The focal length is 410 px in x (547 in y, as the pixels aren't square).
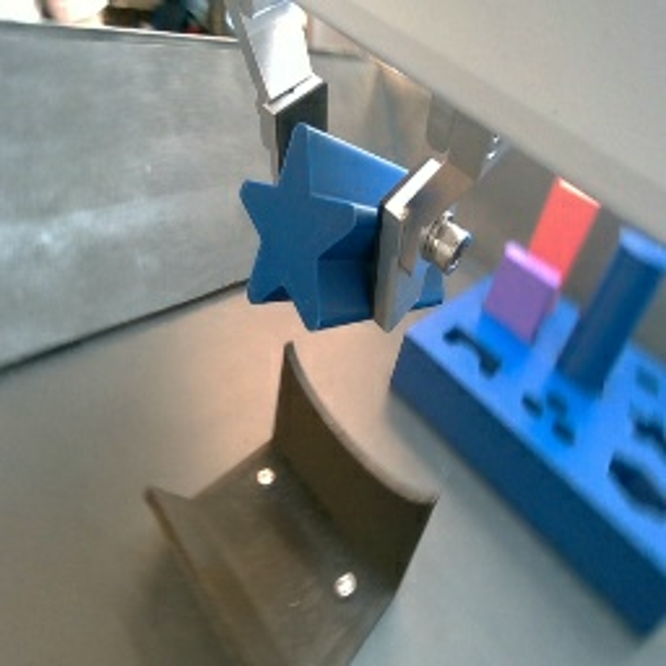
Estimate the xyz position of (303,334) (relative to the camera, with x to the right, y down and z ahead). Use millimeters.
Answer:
(-23, 1, 411)

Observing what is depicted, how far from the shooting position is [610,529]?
27.2 cm

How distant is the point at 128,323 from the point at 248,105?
24.2 cm

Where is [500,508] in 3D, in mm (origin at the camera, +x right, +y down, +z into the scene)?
(140, 106, 323)

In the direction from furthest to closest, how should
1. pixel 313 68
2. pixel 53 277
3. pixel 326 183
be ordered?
pixel 313 68 → pixel 53 277 → pixel 326 183

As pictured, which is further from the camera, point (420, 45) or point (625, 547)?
point (625, 547)

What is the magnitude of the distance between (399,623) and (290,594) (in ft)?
0.229

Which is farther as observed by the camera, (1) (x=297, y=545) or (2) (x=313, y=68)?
(2) (x=313, y=68)

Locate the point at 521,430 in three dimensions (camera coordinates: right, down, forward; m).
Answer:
(0.149, 0.056, 0.308)

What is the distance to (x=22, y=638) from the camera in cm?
20.3

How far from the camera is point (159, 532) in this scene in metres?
0.252

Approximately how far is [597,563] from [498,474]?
7.6 cm

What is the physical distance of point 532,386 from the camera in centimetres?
34.9

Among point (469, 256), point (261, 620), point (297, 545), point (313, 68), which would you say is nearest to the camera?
point (261, 620)

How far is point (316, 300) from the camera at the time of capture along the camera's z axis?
119 mm

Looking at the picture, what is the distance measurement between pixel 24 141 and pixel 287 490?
0.298 metres

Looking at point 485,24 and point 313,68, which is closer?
point 485,24

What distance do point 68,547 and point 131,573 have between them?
39 millimetres

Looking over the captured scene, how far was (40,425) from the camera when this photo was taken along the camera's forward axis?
0.280 m

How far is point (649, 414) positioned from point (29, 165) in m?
0.554

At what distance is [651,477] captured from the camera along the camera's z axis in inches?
12.07

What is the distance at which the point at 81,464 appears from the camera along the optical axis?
10.59 inches

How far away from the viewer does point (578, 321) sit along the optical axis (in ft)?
1.188
